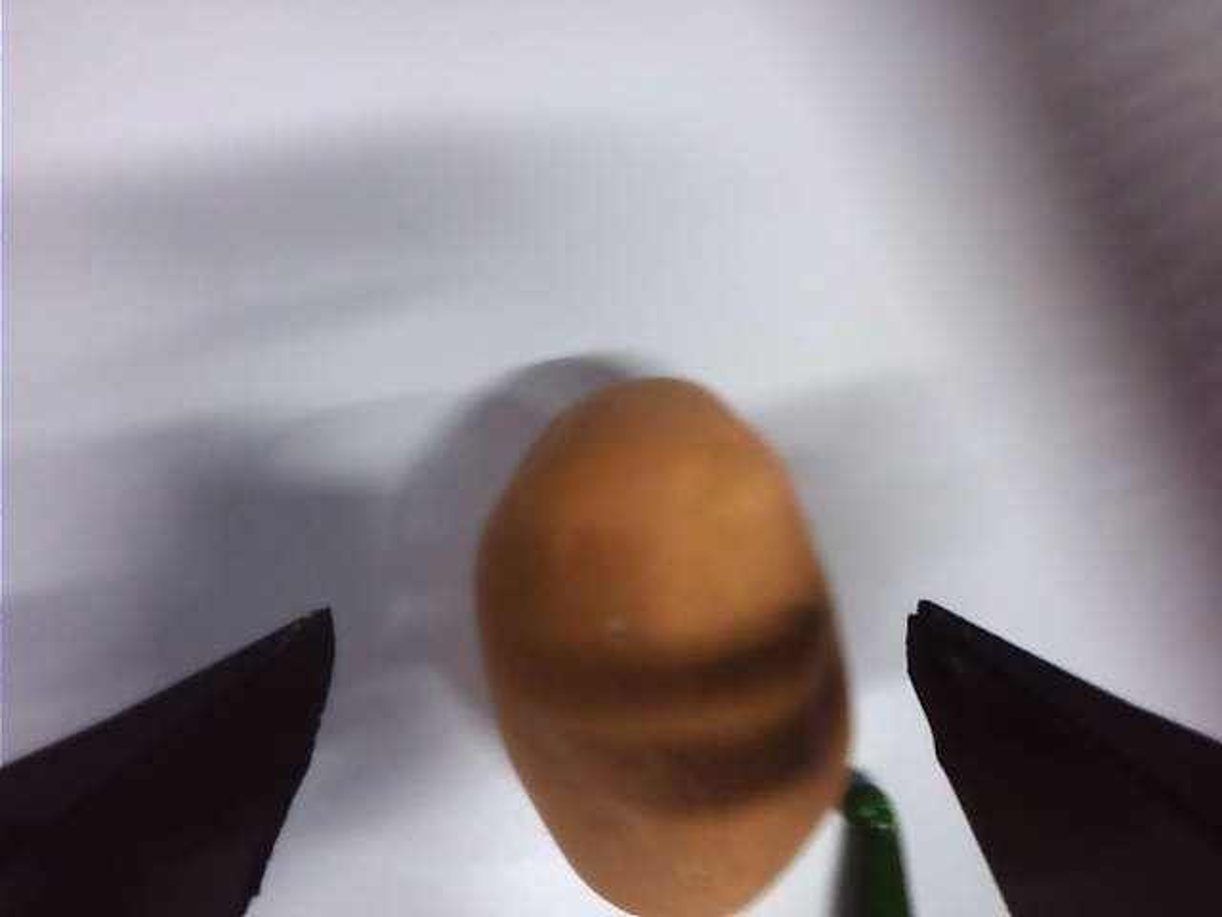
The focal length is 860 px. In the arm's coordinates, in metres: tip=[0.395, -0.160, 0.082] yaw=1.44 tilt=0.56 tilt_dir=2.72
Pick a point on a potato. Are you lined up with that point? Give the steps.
Potato: pixel (659, 648)
Where the gripper would land: (624, 635)
Gap right in the image: about 0.004 m
Gap up in the image: about -0.001 m
Image right, in the arm's axes = (cos(yaw), sin(yaw)) = (cos(1.44), sin(1.44)) = (0.130, 0.991)
Image up, in the arm's axes = (-sin(yaw), cos(yaw)) = (-0.991, 0.130)
Move = gap right * image right + gap up * image up = 0.004 * (0.130, 0.991) + (-0.001) * (-0.991, 0.130) = (0.002, 0.004) m
New position = tip + move = (0.395, -0.160) + (0.002, 0.004) = (0.397, -0.156) m
Distance to move = sqrt(0.002^2 + 0.004^2) = 0.004 m
Lined up (within 0.02 m)? 0.004 < 0.02, so yes
